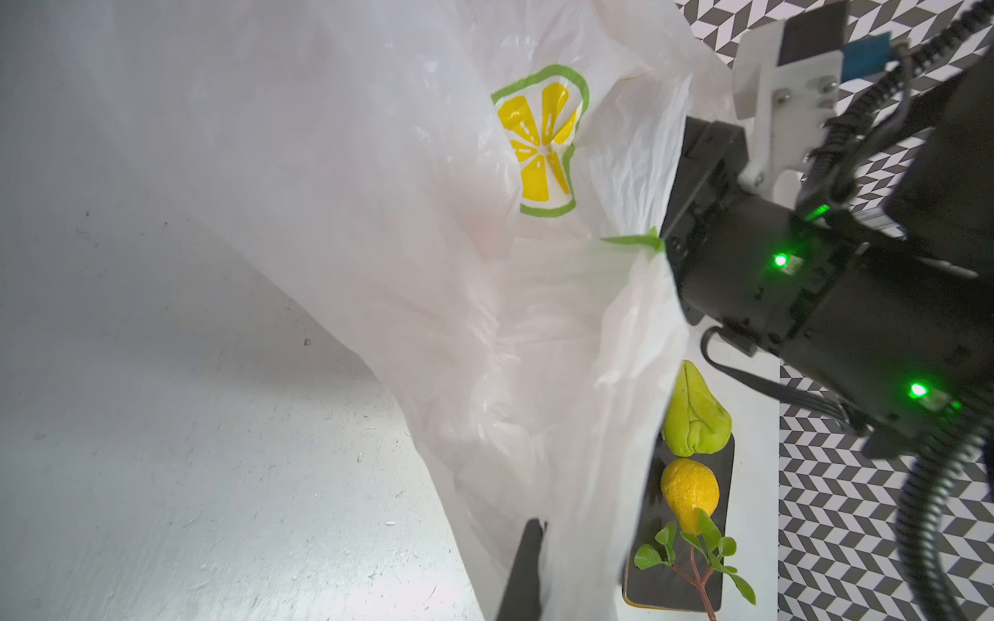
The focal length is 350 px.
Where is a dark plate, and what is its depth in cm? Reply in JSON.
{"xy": [654, 587], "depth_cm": 34.2}
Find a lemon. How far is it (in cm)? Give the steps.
Position in the image: (688, 484)
Endpoints: (669, 506), (716, 480)
Apparent size = sqrt((716 - 669)**2 + (506 - 480)**2) = 54 px
True size ~ 5.4 cm
Depth = focal length * true size / apparent size = 350 * 5.4 / 54 = 35.0 cm
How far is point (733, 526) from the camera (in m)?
0.50
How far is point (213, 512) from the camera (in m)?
0.16
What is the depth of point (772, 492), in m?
0.61
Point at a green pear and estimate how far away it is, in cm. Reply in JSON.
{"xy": [699, 421], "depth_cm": 34.8}
